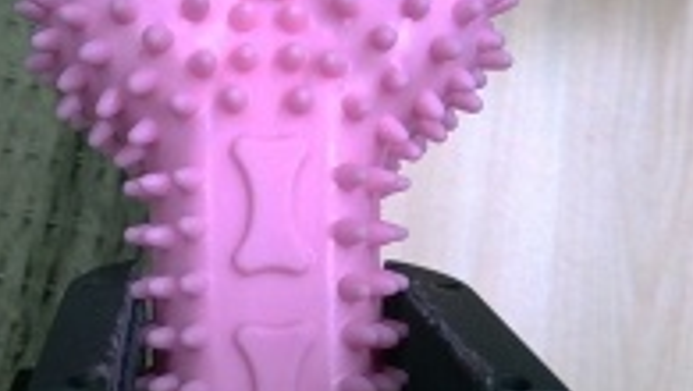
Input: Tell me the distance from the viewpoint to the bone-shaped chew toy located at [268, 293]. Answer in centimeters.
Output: 7.3
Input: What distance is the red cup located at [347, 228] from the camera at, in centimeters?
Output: Not found
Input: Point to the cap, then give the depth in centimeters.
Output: Can't see any cap
